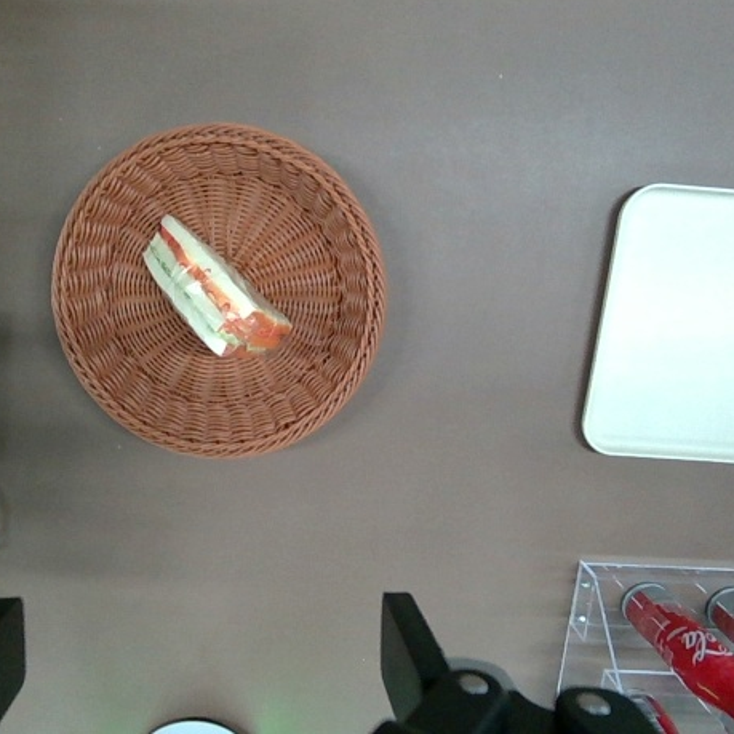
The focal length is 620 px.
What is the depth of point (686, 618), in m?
0.60
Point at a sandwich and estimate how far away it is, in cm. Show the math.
Pixel: (213, 291)
Edge pixels: (183, 320), (232, 269)
Size in pixels = √((232 − 183)² + (320 − 269)²) = 71 px
Actual size ≈ 5.7 cm
Depth = focal length × actual size / size in pixels = 620 × 5.7 / 71 = 49.8 cm
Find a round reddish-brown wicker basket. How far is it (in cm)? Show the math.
Pixel: (106, 352)
Edge pixels: (51, 291), (384, 291)
Size in pixels = 384 − 51 = 333 px
Actual size ≈ 29.1 cm
Depth = focal length × actual size / size in pixels = 620 × 29.1 / 333 = 54.2 cm
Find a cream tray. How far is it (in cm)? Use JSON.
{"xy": [698, 320], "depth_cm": 60.0}
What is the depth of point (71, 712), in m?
0.70
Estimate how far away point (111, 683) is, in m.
0.69
